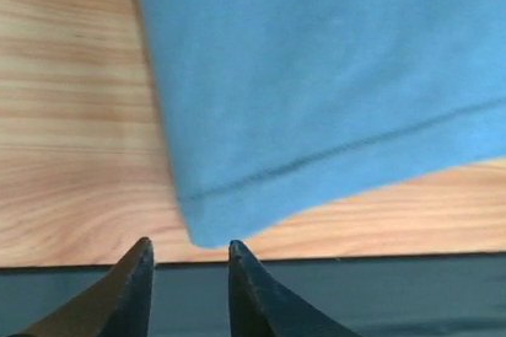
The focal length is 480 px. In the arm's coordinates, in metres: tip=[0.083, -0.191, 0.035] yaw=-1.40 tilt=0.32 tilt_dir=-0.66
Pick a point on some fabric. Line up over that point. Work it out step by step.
Fabric: pixel (351, 41)
Going straight down, the gripper lands at: (170, 200)
Gap right in the picture ≈ 0.058 m
Gap up in the picture ≈ 0.054 m
Picture right, in the arm's axes = (cos(yaw), sin(yaw)) = (cos(-1.40), sin(-1.40)) = (0.170, -0.985)
Picture up, in the arm's axes = (-sin(yaw), cos(yaw)) = (0.985, 0.170)
Move = gap right · picture right + gap up · picture up = 0.058 · (0.170, -0.985) + 0.054 · (0.985, 0.170) = (0.063, -0.048) m
New position = tip + move = (0.083, -0.191) + (0.063, -0.048) = (0.146, -0.239) m
Distance to move = √(0.063² + (-0.048)²) = 0.079 m
Lined up before the move (within 0.02 m)? 0.079 ≥ 0.02, so no
